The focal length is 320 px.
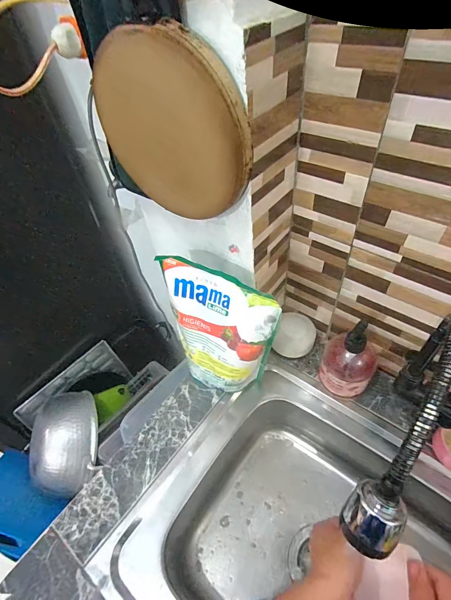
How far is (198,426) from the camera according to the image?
0.556 meters

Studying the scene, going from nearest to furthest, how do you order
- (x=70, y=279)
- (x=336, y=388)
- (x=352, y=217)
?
(x=352, y=217)
(x=336, y=388)
(x=70, y=279)

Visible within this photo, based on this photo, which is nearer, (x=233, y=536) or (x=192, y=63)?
(x=192, y=63)

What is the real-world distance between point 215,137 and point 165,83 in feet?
0.216

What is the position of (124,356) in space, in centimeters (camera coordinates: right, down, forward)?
(-33.1, 18.5, 105.6)

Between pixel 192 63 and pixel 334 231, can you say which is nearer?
pixel 192 63

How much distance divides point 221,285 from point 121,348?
0.702 metres

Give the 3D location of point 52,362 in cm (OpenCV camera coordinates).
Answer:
(-49.3, 17.9, 91.8)

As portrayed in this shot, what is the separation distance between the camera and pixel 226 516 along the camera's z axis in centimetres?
58.3

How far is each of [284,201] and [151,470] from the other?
1.509ft

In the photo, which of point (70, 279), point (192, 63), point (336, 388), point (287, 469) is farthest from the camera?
point (70, 279)

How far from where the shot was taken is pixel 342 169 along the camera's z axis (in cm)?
39.1

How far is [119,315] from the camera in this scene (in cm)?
102.6

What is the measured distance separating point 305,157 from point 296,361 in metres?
0.370

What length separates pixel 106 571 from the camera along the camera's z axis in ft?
1.427

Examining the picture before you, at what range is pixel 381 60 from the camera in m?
0.300

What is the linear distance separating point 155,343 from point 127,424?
46.8cm

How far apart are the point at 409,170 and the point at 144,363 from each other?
0.958 metres

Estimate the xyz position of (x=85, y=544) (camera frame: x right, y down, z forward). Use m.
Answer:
(-0.197, 0.345, 0.454)

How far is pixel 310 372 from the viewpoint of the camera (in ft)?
1.979

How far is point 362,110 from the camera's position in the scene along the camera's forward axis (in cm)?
33.7

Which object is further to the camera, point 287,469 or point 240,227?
point 287,469

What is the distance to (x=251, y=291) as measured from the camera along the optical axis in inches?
16.75
